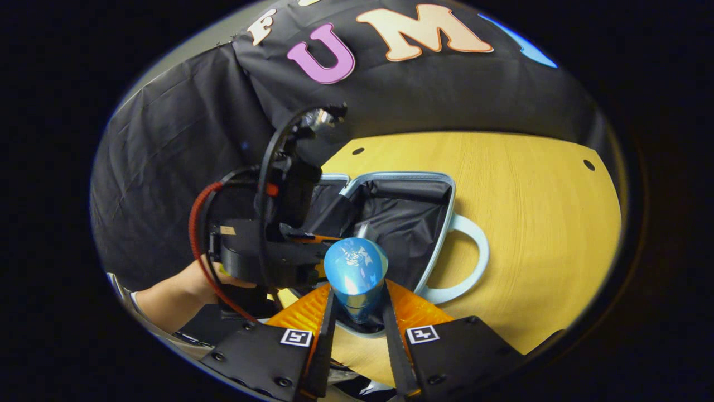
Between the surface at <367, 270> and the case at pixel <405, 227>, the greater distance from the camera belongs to the case at pixel <405, 227>.
